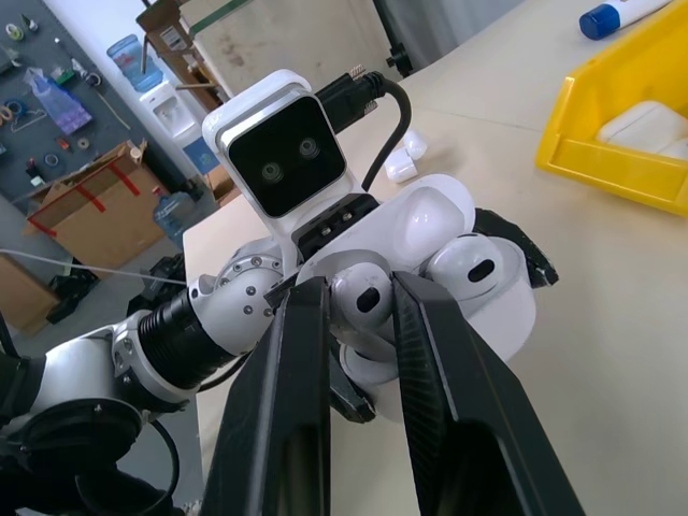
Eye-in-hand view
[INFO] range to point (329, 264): 11 centimeters
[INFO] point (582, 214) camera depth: 30 centimeters
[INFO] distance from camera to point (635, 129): 30 centimeters
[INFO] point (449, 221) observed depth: 12 centimeters
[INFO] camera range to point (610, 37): 49 centimeters
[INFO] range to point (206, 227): 68 centimeters
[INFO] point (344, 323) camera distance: 10 centimeters
